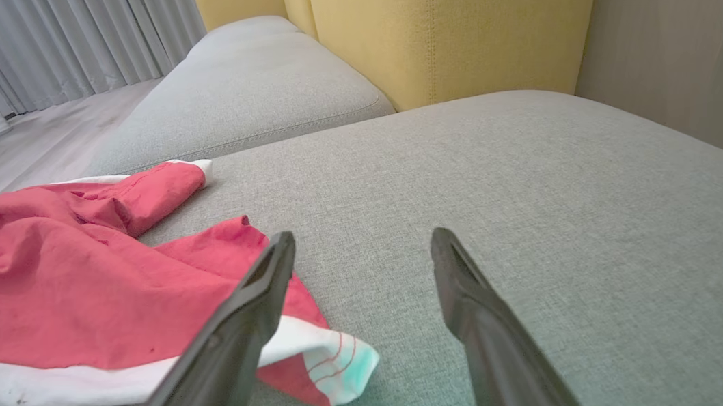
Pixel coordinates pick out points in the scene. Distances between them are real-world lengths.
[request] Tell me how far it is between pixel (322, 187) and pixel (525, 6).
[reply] approx. 0.442 m
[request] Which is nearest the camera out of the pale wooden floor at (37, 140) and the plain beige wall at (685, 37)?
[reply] the plain beige wall
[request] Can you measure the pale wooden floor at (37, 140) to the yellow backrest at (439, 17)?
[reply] approx. 2.765 m
